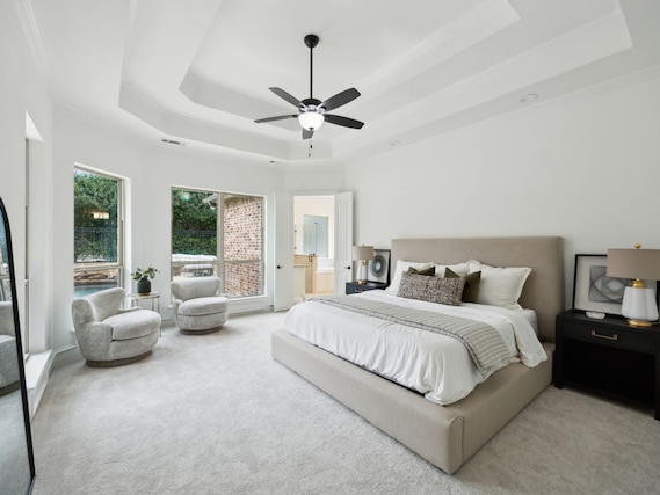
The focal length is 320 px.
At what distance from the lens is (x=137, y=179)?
4600mm

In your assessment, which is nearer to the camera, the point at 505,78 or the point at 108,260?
the point at 505,78

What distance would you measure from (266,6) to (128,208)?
3368 millimetres

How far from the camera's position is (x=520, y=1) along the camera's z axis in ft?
7.81

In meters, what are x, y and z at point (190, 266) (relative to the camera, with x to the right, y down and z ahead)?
(-2.35, 0.32, 5.32)

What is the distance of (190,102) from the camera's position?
385 centimetres

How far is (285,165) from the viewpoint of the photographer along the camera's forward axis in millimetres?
5915

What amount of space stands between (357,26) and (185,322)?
13.3ft

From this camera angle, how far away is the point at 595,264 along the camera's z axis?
122 inches

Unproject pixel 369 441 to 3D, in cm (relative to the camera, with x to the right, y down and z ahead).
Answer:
(27, 131, 216)

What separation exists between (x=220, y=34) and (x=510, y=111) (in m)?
3.17

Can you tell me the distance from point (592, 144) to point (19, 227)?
496 cm

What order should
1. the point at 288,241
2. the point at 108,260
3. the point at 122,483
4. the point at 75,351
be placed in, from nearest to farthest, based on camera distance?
1. the point at 122,483
2. the point at 75,351
3. the point at 108,260
4. the point at 288,241

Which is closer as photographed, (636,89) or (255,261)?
(636,89)

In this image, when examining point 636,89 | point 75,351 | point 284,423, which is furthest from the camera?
point 75,351

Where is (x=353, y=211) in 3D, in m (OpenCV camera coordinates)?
(0.41, -0.64, 5.69)

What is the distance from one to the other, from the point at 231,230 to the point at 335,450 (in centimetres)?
447

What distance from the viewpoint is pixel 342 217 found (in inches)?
228

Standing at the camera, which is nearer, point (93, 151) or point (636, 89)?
point (636, 89)

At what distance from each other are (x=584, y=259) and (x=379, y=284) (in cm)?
253

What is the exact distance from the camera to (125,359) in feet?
11.0

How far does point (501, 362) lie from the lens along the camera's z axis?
7.96 ft

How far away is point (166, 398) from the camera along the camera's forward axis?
2682 millimetres
